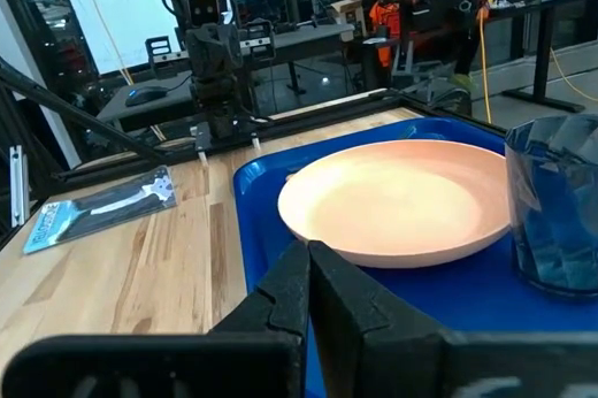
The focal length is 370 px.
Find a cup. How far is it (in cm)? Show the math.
Location: (583, 235)
Opposite edges: (570, 116), (570, 296)
Size in the image = 296 − 116 = 180 px
Real size ≈ 12.8 cm
Distance from the camera = focal length × real size ÷ size in the image = 370 × 12.8 ÷ 180 = 26.3 cm
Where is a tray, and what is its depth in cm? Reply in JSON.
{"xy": [470, 293], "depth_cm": 29.2}
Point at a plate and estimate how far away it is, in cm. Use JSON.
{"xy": [399, 200], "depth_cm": 42.5}
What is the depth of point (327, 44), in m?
1.093
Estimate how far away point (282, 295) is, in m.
0.071
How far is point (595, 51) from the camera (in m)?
3.612
